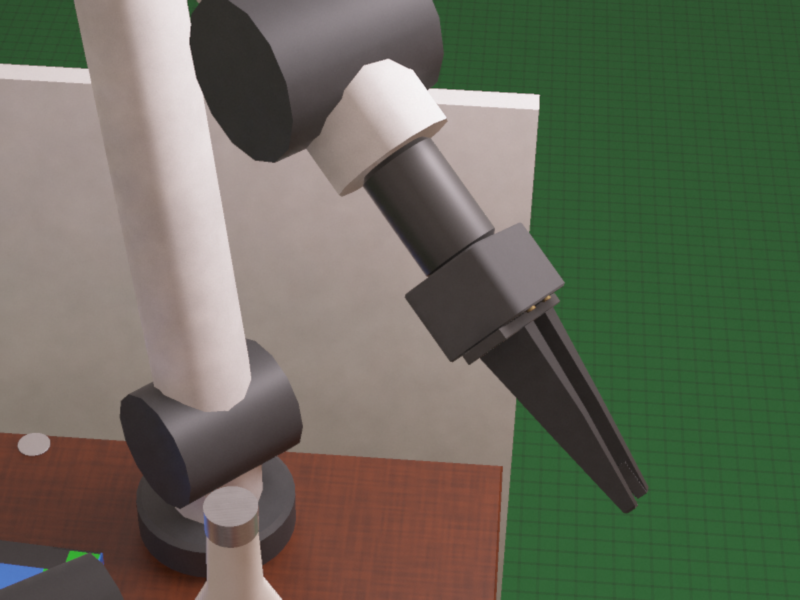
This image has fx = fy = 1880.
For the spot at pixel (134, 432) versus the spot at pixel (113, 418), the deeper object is the spot at pixel (113, 418).
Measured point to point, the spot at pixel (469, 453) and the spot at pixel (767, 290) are 1.28 meters apart.
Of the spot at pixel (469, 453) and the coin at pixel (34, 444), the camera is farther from the spot at pixel (469, 453).
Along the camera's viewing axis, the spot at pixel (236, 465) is 1.33 meters out.
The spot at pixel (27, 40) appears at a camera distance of 3.37 meters.
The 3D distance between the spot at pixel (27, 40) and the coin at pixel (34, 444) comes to 2.01 meters.
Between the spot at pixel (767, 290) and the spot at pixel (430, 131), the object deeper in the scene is the spot at pixel (767, 290).
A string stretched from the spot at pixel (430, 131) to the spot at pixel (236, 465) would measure 0.43 meters.
